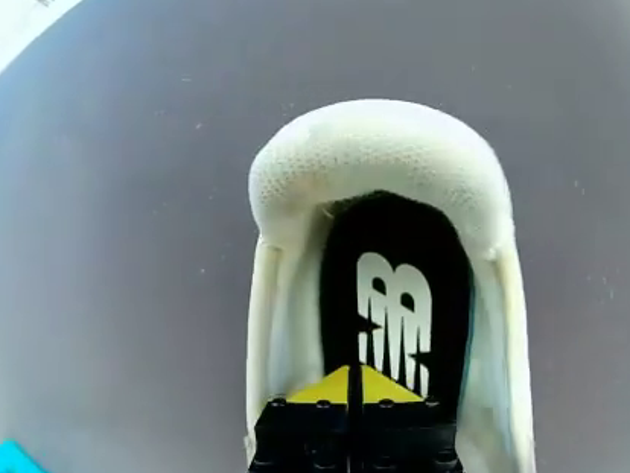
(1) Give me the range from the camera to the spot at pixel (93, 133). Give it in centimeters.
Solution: 21.5 centimeters
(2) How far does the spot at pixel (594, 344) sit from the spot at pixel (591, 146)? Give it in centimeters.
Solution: 12.0 centimeters
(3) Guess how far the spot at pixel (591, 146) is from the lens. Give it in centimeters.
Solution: 13.5 centimeters
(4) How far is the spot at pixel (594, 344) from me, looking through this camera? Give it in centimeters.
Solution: 12.6 centimeters
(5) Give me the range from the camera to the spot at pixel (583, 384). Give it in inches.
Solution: 4.9 inches
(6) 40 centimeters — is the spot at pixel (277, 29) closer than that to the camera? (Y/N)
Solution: Y
